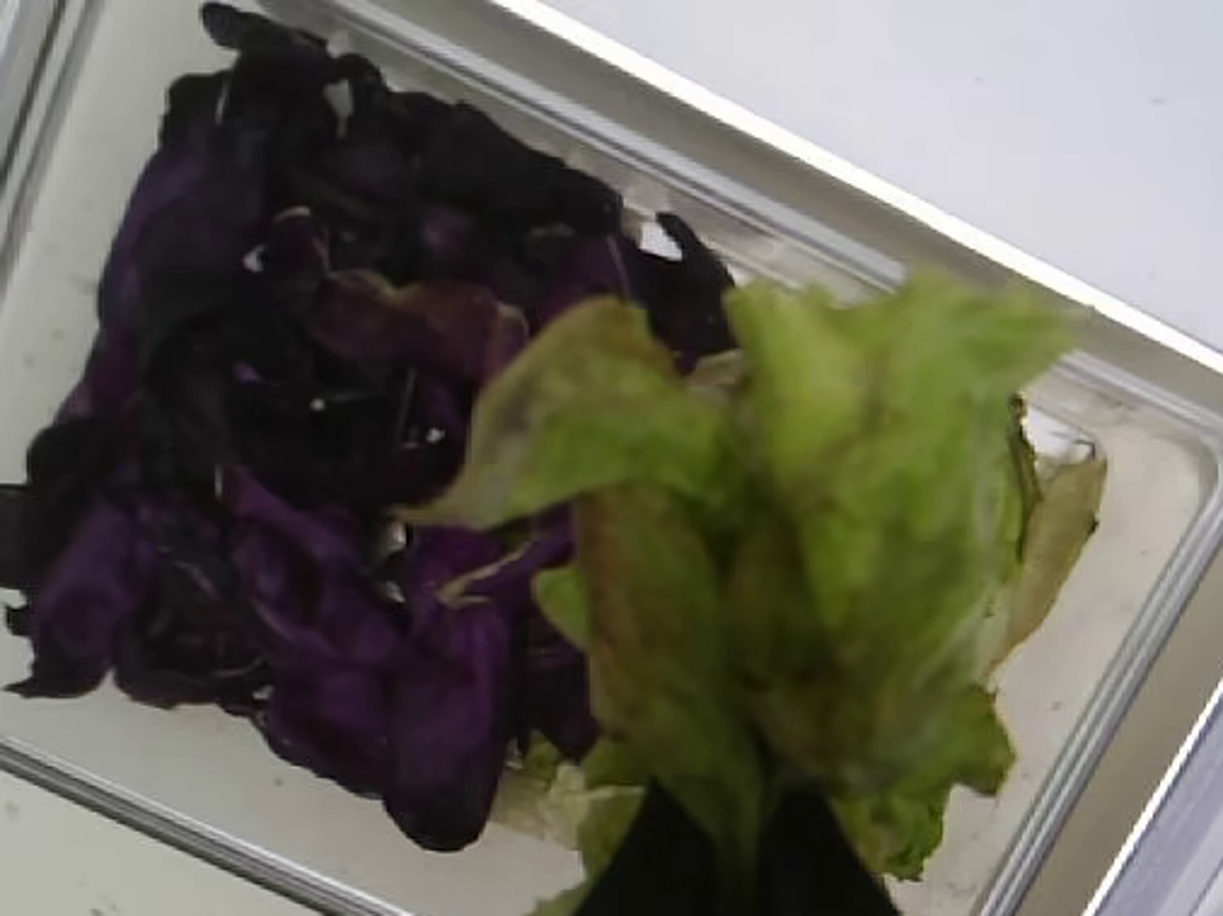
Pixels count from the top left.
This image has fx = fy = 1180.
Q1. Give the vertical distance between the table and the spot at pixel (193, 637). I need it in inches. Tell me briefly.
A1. It's 0.9 inches up.

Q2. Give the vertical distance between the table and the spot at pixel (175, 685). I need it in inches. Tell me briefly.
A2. Its height is 1.0 inches.

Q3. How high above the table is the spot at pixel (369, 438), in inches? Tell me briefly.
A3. Its height is 1.1 inches.

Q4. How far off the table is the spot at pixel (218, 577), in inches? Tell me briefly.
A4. Its height is 1.2 inches.

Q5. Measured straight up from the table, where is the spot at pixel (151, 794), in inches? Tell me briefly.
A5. Its height is 0.0 inches.

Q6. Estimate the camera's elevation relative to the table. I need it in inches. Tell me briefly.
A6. It's 9.1 inches up.

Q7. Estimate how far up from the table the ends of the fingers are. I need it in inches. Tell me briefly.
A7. I'd estimate 4.7 inches.

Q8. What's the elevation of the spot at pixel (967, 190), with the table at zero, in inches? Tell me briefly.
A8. Its height is 0.0 inches.

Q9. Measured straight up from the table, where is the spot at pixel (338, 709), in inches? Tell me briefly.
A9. It's 0.8 inches up.

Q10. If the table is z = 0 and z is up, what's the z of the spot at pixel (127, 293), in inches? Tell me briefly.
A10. It's 1.2 inches up.

